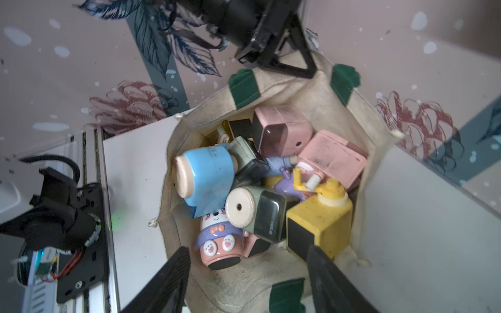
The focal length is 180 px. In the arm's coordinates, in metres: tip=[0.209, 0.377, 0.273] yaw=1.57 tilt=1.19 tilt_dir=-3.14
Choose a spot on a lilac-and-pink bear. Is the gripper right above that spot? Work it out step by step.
Lilac-and-pink bear: at (219, 238)
Where the gripper would land: (251, 293)
Gap right in the image ≈ -0.041 m
Gap up in the image ≈ 0.052 m
Image right, in the arm's axes = (cos(yaw), sin(yaw)) = (cos(1.57), sin(1.57)) = (0.001, 1.000)
Image up, in the arm's axes = (-sin(yaw), cos(yaw)) = (-1.000, 0.001)
Move = gap right × image right + gap up × image up = -0.041 × (0.001, 1.000) + 0.052 × (-1.000, 0.001) = (-0.052, -0.041) m
Goal = tip + move = (0.209, 0.377) + (-0.052, -0.041) = (0.157, 0.336) m
Distance to move = √((-0.052)² + (-0.041)²) = 0.066 m
Lined up (within 0.02 m)? 0.066 ≥ 0.02, so no
